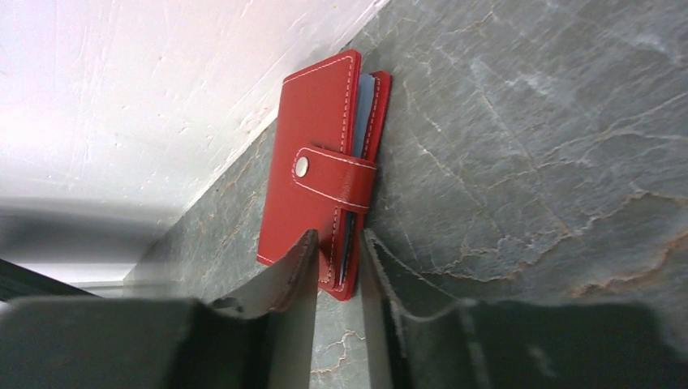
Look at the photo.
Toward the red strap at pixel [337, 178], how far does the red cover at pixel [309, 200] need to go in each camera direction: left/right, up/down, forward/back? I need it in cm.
1.4cm to the right, 1.0cm up, 1.5cm back
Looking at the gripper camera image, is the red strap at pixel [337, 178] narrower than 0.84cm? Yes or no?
No
